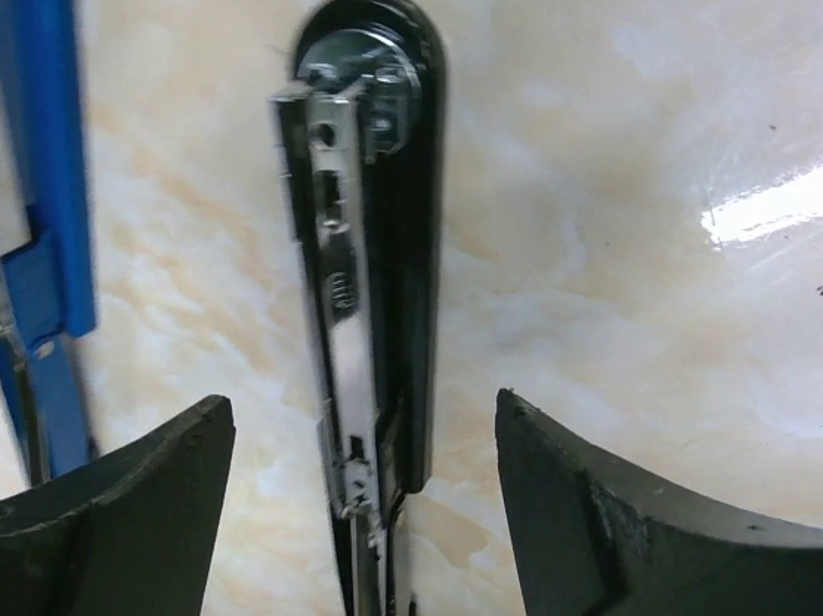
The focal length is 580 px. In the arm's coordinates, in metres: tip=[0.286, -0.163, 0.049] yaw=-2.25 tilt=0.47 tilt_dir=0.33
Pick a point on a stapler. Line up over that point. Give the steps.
Stapler: at (358, 113)
Where the gripper would land: (371, 394)
Error right in the picture ~ -0.004 m
Error up in the picture ~ 0.072 m
Picture right, in the arm's axes = (cos(yaw), sin(yaw)) = (cos(-2.25), sin(-2.25)) = (-0.628, -0.778)
Picture up, in the arm's axes = (-sin(yaw), cos(yaw)) = (0.778, -0.628)
Move = error right * picture right + error up * picture up = -0.004 * (-0.628, -0.778) + 0.072 * (0.778, -0.628) = (0.059, -0.042) m
Goal = tip + move = (0.286, -0.163) + (0.059, -0.042) = (0.345, -0.205) m
Distance to move = sqrt(0.059**2 + (-0.042)**2) = 0.072 m
Lined up already (within 0.02 m)? 0.072 >= 0.02, so no
